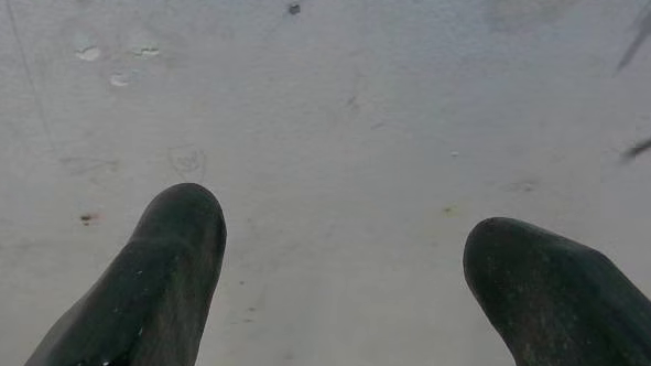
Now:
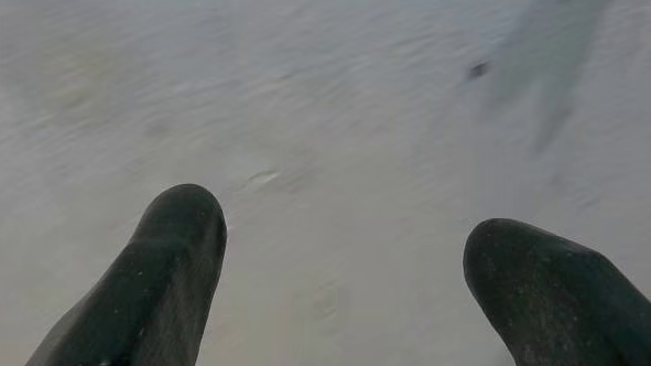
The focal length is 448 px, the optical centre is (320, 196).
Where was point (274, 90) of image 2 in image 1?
[133, 3]
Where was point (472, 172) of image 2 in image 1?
[265, 88]
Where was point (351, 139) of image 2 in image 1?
[183, 47]
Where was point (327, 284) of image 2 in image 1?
[168, 153]
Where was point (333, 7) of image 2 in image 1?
out of view
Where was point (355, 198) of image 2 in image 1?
[186, 90]
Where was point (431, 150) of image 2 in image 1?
[236, 66]
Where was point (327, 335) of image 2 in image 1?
hidden
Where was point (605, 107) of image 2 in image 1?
[350, 60]
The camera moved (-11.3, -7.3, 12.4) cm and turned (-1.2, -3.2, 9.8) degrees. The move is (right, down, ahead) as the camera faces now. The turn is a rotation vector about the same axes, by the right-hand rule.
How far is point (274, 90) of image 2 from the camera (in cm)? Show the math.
Match in image 1: (133, 3)
Lens distortion: small
Without the rotation = (133, 3) rotated by (1.2, 3.2, -9.8) degrees = (130, 29)
Shift in x = 130 − 274 = -144 px
Pixels from centre = 130 − 320 = -190 px
Depth = (focal length × move right − pixels from centre × move ahead) / shift = (448 × (-11.3) − (-190) × 12.4) / (-144) = (-5062.4 − (-2356)) / (-144) = -2706.4 / (-144) = 18.8 cm
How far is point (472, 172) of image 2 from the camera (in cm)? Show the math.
Match in image 1: (265, 88)
Lens distortion: small
Without the rotation = (265, 88) rotated by (1.2, 3.2, -9.8) degrees = (272, 88)
Shift in x = 272 − 472 = -200 px
Pixels from centre = 272 − 320 = -48 px
Depth = (focal length × move right − pixels from centre × move ahead) / shift = (448 × (-11.3) − (-48) × 12.4) / (-200) = (-5062.4 − (-595.2)) / (-200) = -4467.2 / (-200) = 22.3 cm
